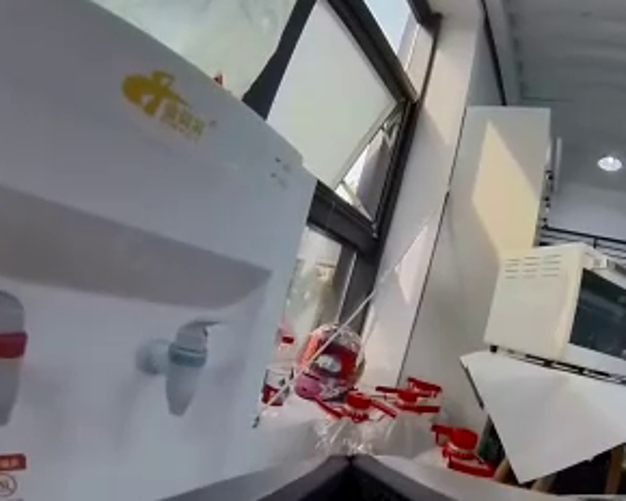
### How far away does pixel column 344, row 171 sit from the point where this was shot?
About 153.4 cm from the camera.

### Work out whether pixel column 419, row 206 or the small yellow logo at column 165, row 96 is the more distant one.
Pixel column 419, row 206 sits farther back.

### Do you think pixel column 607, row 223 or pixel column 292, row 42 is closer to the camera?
It looks like pixel column 292, row 42 is nearer.

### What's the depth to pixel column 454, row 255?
137.3 cm.

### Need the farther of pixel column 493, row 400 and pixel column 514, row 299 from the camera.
Pixel column 514, row 299 is more distant.

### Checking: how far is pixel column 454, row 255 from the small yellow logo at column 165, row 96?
About 139.5 cm.

